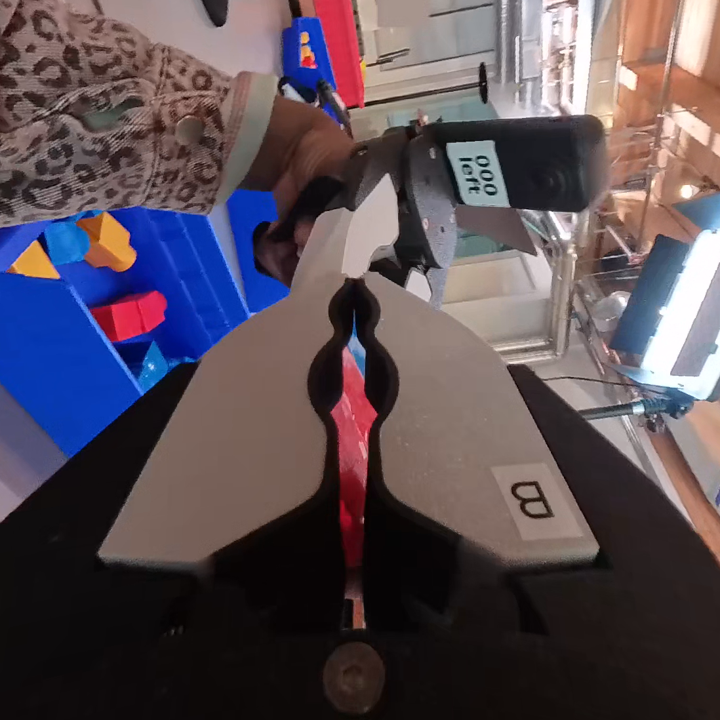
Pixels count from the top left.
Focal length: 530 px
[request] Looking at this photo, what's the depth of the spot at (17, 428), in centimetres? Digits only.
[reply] 38.2
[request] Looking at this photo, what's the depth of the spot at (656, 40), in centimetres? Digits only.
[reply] 445.9
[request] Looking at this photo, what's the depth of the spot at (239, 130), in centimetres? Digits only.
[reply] 28.3
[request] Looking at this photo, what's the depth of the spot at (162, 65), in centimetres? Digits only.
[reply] 25.9
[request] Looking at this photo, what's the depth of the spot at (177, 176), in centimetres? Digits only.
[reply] 28.2
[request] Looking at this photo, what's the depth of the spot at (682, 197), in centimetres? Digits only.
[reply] 448.0
